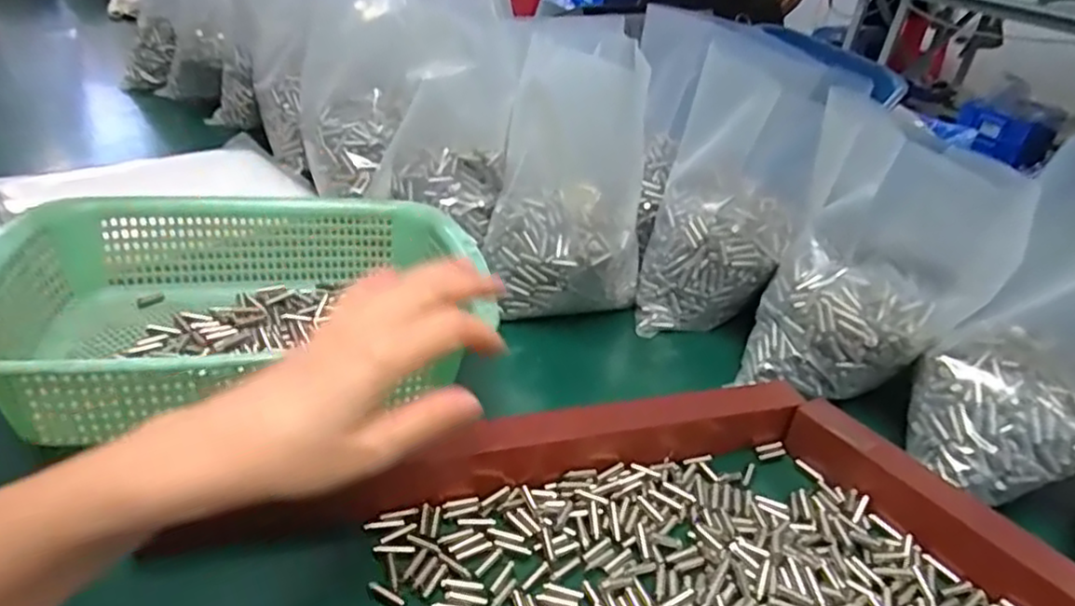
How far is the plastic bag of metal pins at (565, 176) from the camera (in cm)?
55.3
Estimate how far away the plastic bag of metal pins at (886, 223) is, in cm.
48.5
